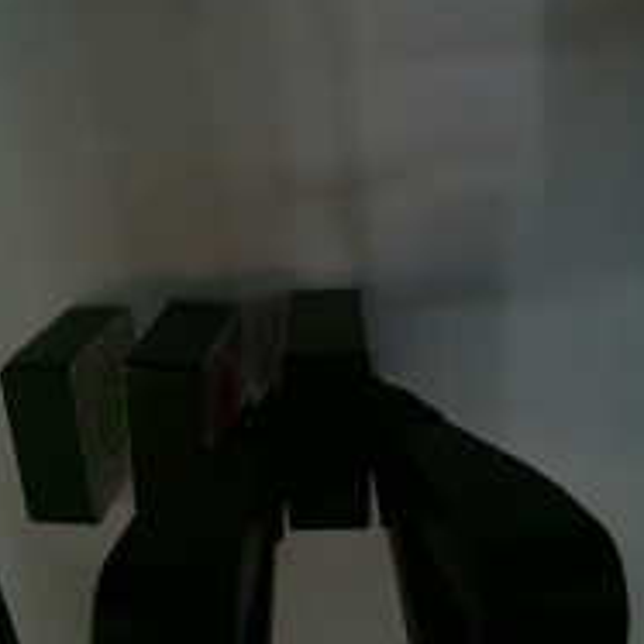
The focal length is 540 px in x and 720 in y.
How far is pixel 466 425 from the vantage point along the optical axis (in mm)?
168

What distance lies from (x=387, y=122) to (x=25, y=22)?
0.10 meters

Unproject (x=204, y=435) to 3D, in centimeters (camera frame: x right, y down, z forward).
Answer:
(-2.8, 2.0, 12.7)

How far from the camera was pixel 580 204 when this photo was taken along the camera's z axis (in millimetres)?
149

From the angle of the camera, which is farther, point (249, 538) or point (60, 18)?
point (60, 18)

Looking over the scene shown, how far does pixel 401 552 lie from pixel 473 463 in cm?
2.9

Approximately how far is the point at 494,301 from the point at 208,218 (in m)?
0.09

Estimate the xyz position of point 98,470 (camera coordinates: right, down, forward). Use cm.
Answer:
(-6.0, 3.0, 14.0)

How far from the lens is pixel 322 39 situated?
0.468 ft

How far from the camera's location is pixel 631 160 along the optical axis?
0.14 m

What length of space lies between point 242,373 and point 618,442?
0.380 feet

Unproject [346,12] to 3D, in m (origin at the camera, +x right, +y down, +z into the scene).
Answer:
(0.006, -0.059, 0.140)

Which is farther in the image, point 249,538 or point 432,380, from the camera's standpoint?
point 432,380

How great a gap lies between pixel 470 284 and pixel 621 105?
0.05 meters

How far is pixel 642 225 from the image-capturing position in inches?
5.85

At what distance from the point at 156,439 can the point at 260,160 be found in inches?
2.54

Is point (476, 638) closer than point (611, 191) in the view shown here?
Yes

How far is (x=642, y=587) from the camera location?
18.0cm

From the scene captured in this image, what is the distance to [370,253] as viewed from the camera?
0.514 feet

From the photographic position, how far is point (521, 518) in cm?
7.9

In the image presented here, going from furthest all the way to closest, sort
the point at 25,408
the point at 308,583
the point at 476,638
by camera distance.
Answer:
the point at 308,583
the point at 25,408
the point at 476,638

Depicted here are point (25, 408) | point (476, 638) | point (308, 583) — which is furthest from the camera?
point (308, 583)

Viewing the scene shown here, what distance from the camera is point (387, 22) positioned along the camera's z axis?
0.14 metres
